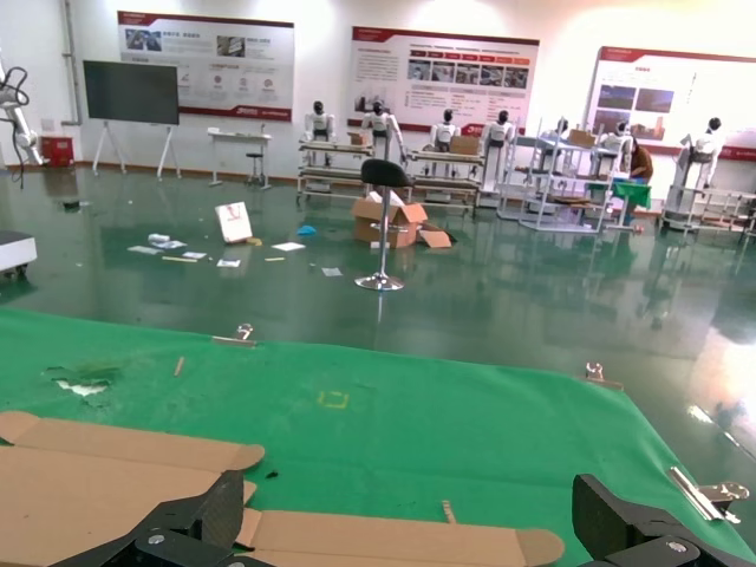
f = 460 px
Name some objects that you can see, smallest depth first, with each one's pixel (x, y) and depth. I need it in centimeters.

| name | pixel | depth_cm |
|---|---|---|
| brown cardboard box | [280, 539] | 40.7 |
| brown cardboard box | [67, 489] | 41.8 |
| white humanoid robot | [18, 251] | 283.7 |
| black bar stool | [385, 175] | 294.7 |
| brown cardboard box | [366, 212] | 438.2 |
| brown cardboard box | [434, 236] | 456.0 |
| brown cardboard box | [581, 138] | 515.2 |
| white humanoid robot | [620, 142] | 524.8 |
| wall poster board | [665, 97] | 526.5 |
| wall poster board | [417, 76] | 571.7 |
| white humanoid robot | [496, 136] | 572.2 |
| white humanoid robot | [384, 126] | 582.3 |
| white humanoid robot | [442, 134] | 582.8 |
| brown cardboard box | [458, 144] | 584.5 |
| wall poster board | [233, 67] | 589.5 |
| brown cardboard box | [356, 138] | 599.8 |
| white humanoid robot | [319, 125] | 601.4 |
| black display screen | [115, 91] | 603.6 |
| white desk | [260, 141] | 614.0 |
| red box | [56, 151] | 617.2 |

